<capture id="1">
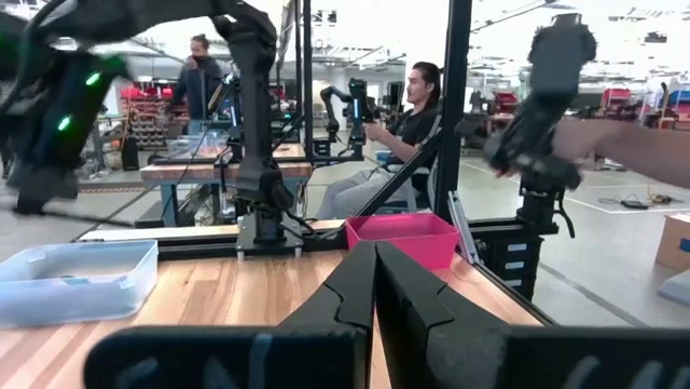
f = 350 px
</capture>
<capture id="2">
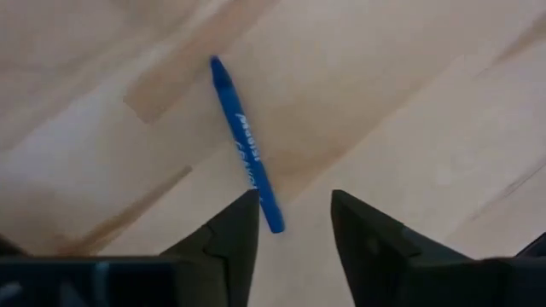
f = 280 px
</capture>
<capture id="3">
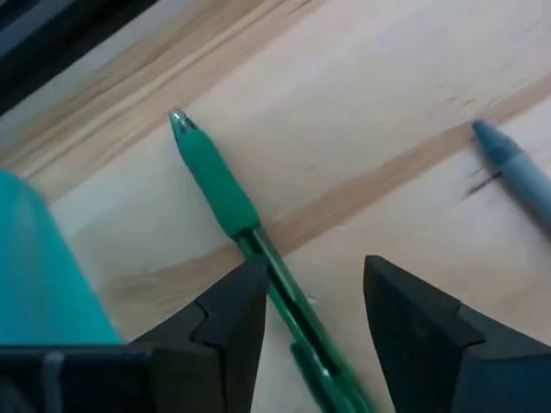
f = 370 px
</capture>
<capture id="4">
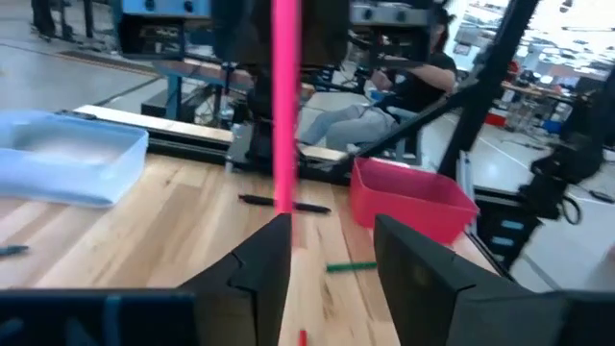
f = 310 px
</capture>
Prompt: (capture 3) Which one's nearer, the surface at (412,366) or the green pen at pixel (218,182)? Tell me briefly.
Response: Closer: the surface at (412,366)

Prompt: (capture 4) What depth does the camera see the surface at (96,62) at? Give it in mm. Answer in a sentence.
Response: That's 4078 mm.

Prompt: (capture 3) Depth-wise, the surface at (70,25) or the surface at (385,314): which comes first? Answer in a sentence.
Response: The surface at (385,314) is closer to the camera.

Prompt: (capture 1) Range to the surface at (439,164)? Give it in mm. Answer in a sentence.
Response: It's roughly 714 mm from the lens.

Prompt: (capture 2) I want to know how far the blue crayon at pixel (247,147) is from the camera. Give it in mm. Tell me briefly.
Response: 130 mm, roughly.

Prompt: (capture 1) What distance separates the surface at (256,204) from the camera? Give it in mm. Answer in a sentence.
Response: That's 674 mm.

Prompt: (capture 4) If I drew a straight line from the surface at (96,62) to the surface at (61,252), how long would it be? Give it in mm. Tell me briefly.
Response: Looks like 4811 mm.

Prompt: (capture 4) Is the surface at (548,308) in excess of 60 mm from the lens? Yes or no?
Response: No.

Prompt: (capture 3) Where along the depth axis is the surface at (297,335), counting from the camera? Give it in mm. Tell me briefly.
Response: Roughly 115 mm.

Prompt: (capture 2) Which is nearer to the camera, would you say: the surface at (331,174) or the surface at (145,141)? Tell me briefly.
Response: Closer: the surface at (145,141)

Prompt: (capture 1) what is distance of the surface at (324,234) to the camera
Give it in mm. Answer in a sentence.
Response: It's about 709 mm away.

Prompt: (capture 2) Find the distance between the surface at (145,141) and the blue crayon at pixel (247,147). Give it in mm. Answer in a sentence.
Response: It comes to 48 mm.

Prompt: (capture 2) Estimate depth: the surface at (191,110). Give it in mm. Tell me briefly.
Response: 128 mm, roughly.

